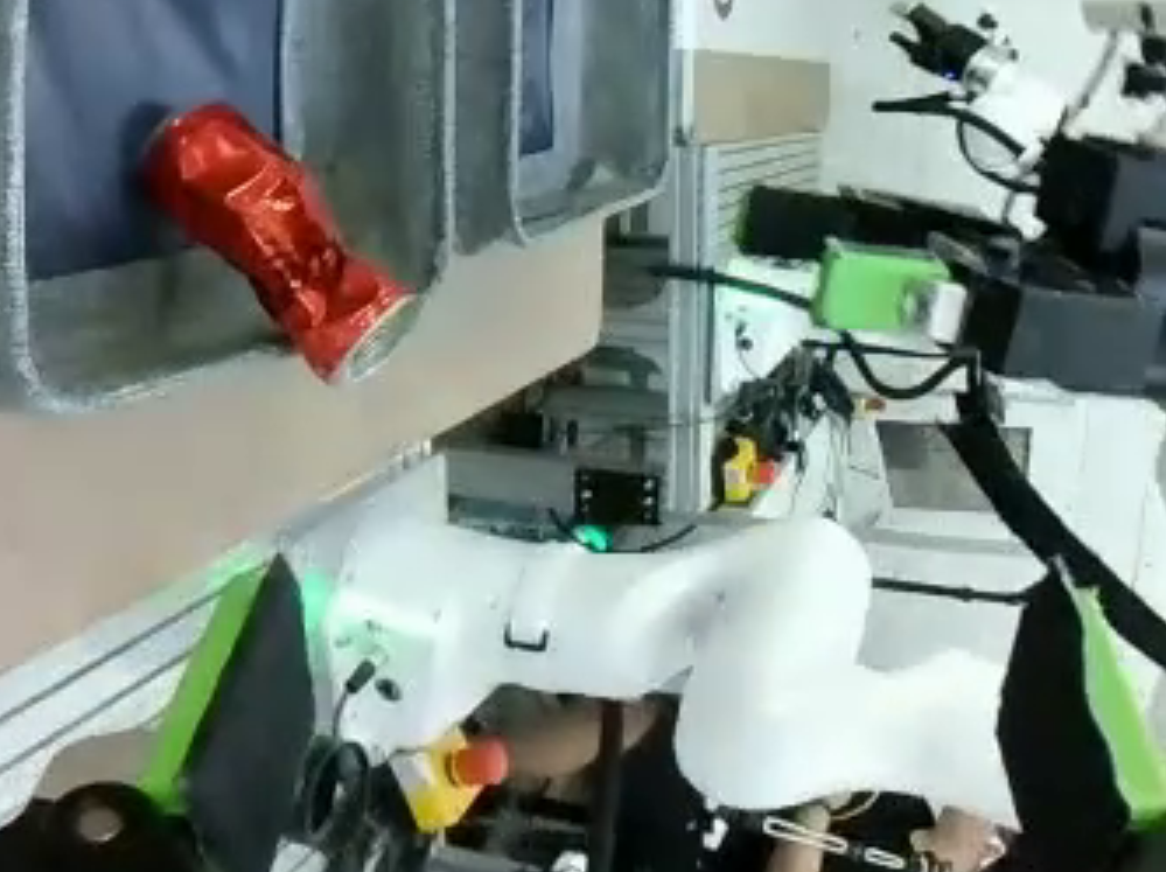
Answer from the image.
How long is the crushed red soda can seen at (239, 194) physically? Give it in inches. 5.2 inches.
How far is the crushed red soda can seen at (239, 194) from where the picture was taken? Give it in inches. Looks like 19.3 inches.
